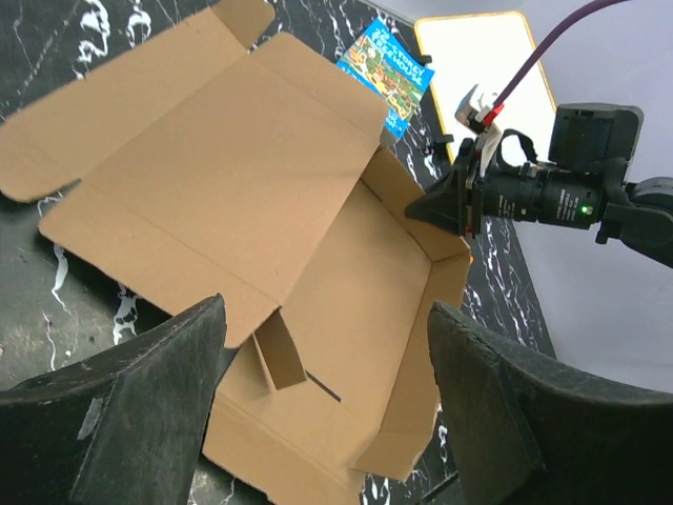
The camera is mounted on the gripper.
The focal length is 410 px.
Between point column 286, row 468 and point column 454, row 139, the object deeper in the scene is point column 454, row 139.
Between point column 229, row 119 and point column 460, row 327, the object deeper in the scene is point column 229, row 119.
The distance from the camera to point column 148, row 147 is 13.3 in.
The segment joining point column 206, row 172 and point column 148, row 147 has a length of 2.0 in.
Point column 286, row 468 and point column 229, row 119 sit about 12.4 in from each other.
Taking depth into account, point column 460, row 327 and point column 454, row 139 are 24.2 in apart.
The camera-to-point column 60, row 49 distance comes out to 13.0 in.
